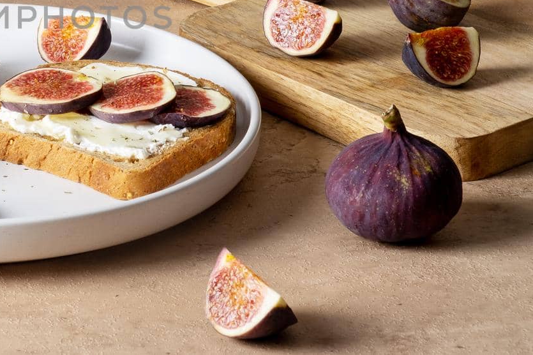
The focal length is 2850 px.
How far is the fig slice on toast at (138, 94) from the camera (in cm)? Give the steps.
Endpoints: (89, 109), (175, 89)
Physical span ~ 4.6 cm
Apparent span = sqrt((175 - 89)**2 + (109 - 89)**2) = 88 px
Depth = focal length * physical span / apparent span = 2850 * 4.6 / 88 = 149.0 cm
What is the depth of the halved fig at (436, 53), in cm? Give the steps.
Endpoints: (401, 55), (480, 55)
Physical span ~ 4.2 cm
Apparent span = 480 - 401 = 79 px
Depth = focal length * physical span / apparent span = 2850 * 4.2 / 79 = 151.5 cm
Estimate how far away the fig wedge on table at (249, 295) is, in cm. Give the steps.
Endpoints: (218, 255), (296, 322)
Physical span ~ 5.0 cm
Apparent span = sqrt((296 - 218)**2 + (322 - 255)**2) = 103 px
Depth = focal length * physical span / apparent span = 2850 * 5.0 / 103 = 138.3 cm
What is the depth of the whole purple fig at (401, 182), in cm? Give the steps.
Endpoints: (349, 144), (438, 232)
Physical span ~ 6.2 cm
Apparent span = sqrt((438 - 349)**2 + (232 - 144)**2) = 125 px
Depth = focal length * physical span / apparent span = 2850 * 6.2 / 125 = 141.4 cm
